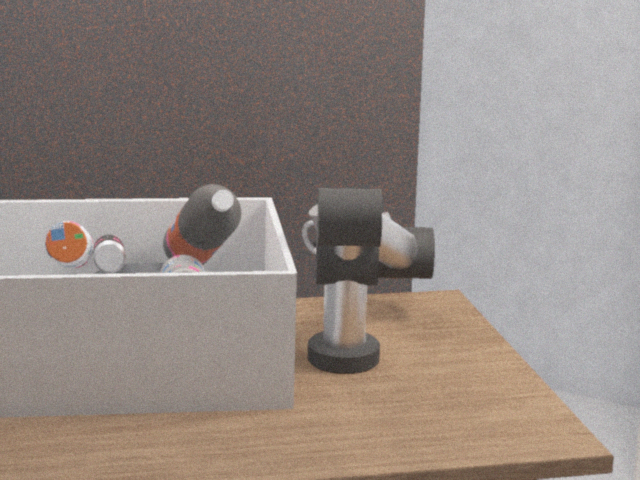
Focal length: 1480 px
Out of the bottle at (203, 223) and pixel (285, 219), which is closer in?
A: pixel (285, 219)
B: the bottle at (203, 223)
B
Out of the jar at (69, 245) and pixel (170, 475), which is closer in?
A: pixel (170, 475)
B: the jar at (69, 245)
A
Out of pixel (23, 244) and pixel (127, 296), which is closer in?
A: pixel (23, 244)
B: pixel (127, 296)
B
